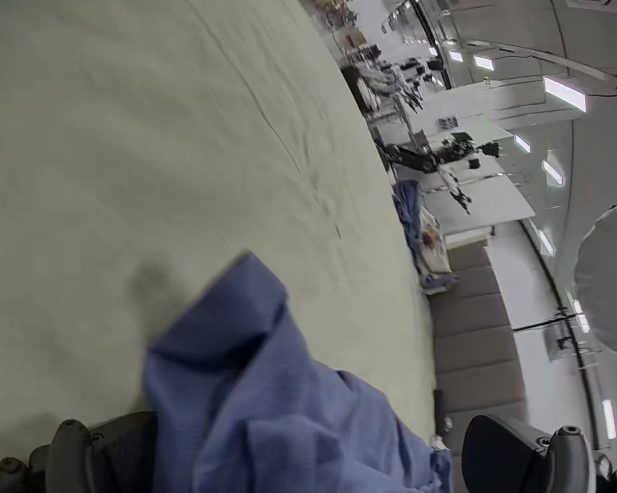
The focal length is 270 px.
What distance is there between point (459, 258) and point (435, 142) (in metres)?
1.980

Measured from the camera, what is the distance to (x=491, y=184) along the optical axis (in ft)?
9.808

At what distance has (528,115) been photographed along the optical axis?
4415 mm

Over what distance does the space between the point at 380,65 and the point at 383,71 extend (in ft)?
0.444

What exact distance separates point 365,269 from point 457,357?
77.7cm

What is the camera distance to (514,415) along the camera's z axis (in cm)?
63.0

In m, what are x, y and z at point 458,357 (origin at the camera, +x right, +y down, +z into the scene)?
(0.582, 0.412, 0.876)

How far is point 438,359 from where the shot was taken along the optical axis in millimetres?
909

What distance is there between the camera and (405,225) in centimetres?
105.0

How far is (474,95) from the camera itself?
464.5 cm

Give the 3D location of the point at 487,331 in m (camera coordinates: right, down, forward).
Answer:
(0.713, 0.319, 0.887)

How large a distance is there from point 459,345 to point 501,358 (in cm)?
18.2

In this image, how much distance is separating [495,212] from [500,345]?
7.850 ft

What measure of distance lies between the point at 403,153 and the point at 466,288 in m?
1.904

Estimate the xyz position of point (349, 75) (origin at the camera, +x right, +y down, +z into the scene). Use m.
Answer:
(0.531, -2.453, 3.391)

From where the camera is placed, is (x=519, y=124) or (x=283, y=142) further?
(x=519, y=124)

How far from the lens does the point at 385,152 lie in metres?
2.601

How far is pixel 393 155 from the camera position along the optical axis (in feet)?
8.529

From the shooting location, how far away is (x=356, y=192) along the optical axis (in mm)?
471
